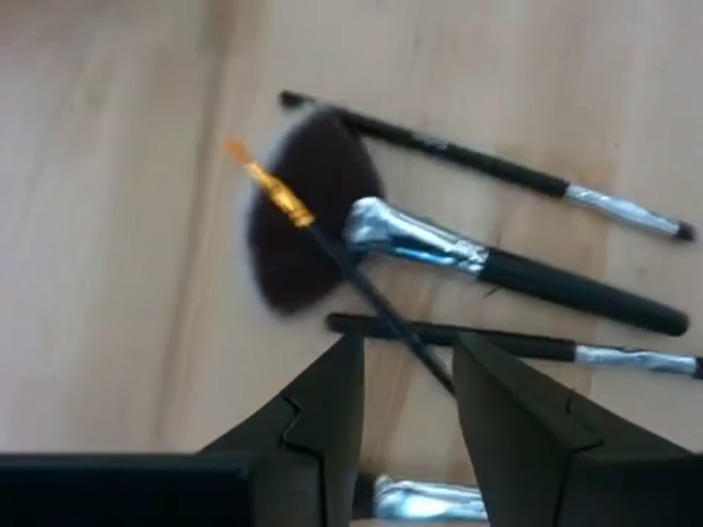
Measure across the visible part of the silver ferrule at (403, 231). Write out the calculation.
Physical size ≈ 4.7 cm
Opposite edges: (348, 220), (487, 249)
Size in pixels = √((487 − 348)² + (249 − 220)²) = 142 px
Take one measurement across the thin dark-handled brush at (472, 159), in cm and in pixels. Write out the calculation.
Physical size ≈ 15.2 cm
Opposite edges: (280, 95), (695, 234)
Size in pixels = √((695 − 280)² + (234 − 95)²) = 438 px
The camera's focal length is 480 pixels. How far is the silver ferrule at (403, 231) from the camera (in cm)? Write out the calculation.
Distance = focal length × physical size ÷ size in pixels = 480 × 4.7 ÷ 142 = 15.9 cm
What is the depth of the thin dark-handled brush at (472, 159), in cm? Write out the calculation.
Distance = focal length × physical size ÷ size in pixels = 480 × 15.2 ÷ 438 = 16.7 cm
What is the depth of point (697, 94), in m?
0.169
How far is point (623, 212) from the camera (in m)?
0.164
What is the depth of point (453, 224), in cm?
16.4
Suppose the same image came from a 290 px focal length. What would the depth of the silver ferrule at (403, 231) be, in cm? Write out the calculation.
Distance = focal length × physical size ÷ size in pixels = 290 × 4.7 ÷ 142 = 9.6 cm
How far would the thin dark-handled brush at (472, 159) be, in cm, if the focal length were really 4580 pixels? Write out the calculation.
Distance = focal length × physical size ÷ size in pixels = 4580 × 15.2 ÷ 438 = 158.9 cm
